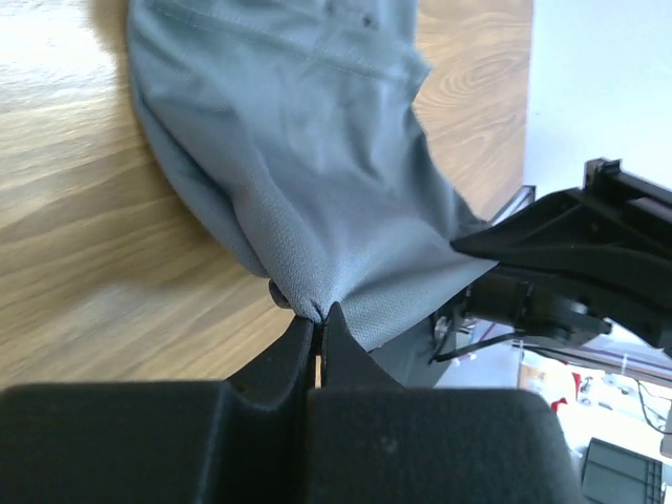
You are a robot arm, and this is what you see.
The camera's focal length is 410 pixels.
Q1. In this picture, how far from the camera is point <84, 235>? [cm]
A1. 15.6 centimeters

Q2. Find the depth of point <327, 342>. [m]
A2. 0.100 meters

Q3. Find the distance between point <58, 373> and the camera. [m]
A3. 0.156 meters

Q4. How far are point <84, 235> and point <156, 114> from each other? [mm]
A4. 55 millimeters

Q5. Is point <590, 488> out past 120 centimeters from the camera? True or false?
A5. true

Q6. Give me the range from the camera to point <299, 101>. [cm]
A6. 22.5 centimeters

